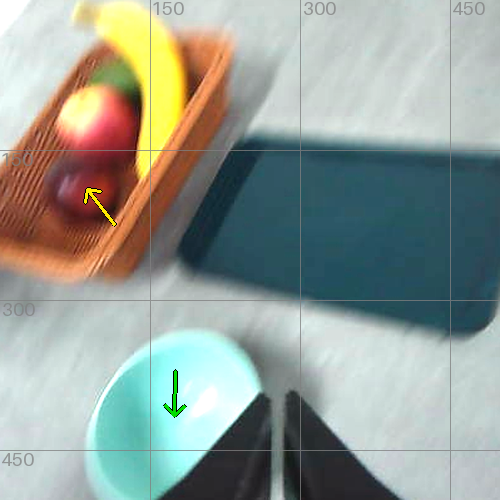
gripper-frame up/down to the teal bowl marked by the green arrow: 17.5 centimetres down
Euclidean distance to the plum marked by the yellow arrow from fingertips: 44.4 centimetres
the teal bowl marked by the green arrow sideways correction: 7.4 centimetres left
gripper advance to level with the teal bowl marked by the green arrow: 24.7 centimetres
